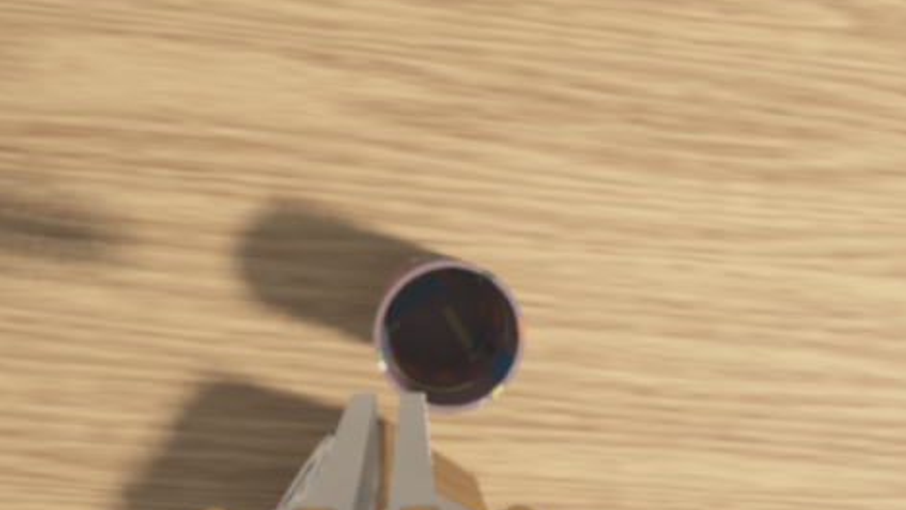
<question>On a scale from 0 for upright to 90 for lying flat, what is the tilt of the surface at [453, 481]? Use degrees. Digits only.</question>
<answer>0</answer>
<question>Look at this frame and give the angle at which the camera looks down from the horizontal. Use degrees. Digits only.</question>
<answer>84</answer>
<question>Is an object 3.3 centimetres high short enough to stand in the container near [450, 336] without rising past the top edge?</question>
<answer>yes</answer>
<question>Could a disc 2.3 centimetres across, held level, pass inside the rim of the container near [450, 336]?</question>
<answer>yes</answer>
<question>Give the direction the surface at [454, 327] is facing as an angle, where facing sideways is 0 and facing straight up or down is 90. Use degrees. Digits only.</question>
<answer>90</answer>
